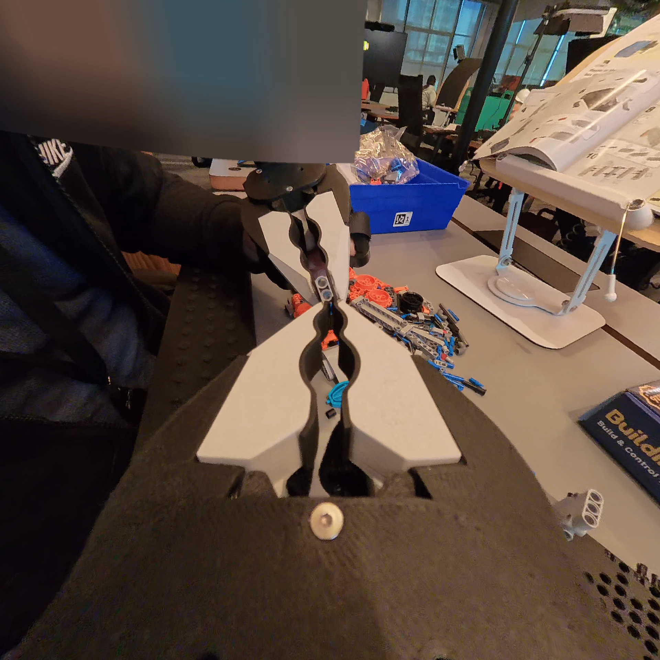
> How far do you reckon the spot at pixel (644, 349) is from the spot at pixel (73, 360) (inches)? Answer in JSON.
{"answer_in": 25.6}
> depth of the spot at pixel (105, 454)
Report lengths in inches. Answer in JSON.
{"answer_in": 8.0}
> Which would the camera see as farther away: the spot at pixel (619, 255) or the spot at pixel (382, 480)? Answer in JSON.
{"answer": "spot at pixel (619, 255)"}
> Judging from the image, how far is the spot at pixel (140, 538) from the spot at pixel (105, 454) (inches)? Answer in JSON.
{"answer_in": 8.2}
